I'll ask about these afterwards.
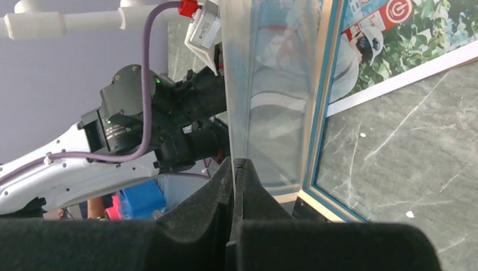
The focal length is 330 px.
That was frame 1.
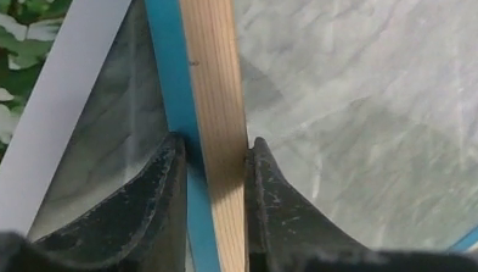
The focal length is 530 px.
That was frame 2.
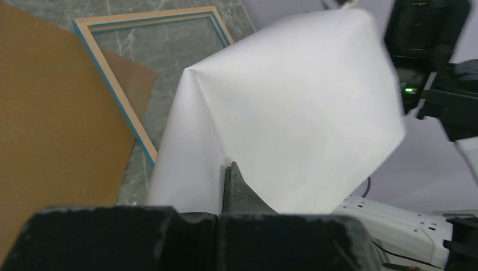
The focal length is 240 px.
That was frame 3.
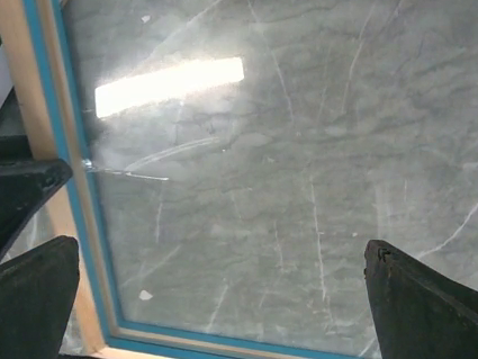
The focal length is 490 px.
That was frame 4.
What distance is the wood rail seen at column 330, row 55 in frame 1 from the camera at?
41.5 cm
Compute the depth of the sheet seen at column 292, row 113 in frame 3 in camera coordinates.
17.4 cm
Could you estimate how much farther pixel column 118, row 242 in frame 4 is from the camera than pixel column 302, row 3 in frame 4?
9.6 cm
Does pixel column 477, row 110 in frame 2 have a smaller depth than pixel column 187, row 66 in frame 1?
yes
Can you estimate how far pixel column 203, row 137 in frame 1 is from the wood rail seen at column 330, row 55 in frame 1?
33.7 cm
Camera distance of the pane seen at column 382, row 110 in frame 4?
22.3 cm
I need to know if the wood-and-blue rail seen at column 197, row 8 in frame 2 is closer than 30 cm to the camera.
yes
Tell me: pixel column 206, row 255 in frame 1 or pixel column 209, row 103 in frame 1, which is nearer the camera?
pixel column 206, row 255 in frame 1
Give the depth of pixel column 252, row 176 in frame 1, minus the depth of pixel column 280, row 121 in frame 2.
-7.0 cm
